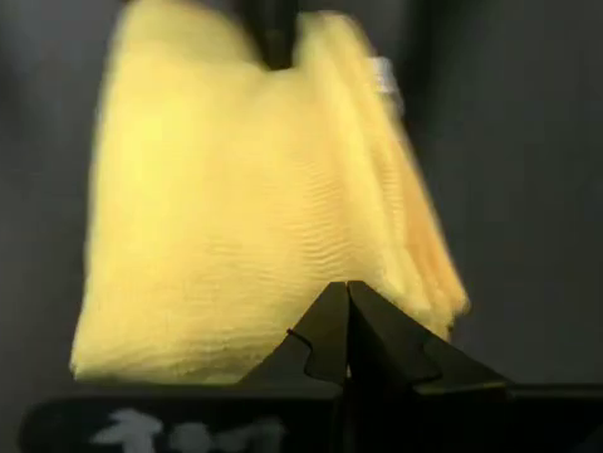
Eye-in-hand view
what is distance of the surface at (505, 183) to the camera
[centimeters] 13.6 centimeters, roughly.
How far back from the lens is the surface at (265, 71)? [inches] The depth is 6.7 inches.
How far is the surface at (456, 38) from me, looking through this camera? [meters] 0.181 meters, roughly.
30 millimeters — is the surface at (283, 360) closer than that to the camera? no
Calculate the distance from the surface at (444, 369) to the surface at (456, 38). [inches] About 6.6 inches, straight-line.
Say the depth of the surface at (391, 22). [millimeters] 192 millimeters from the camera.
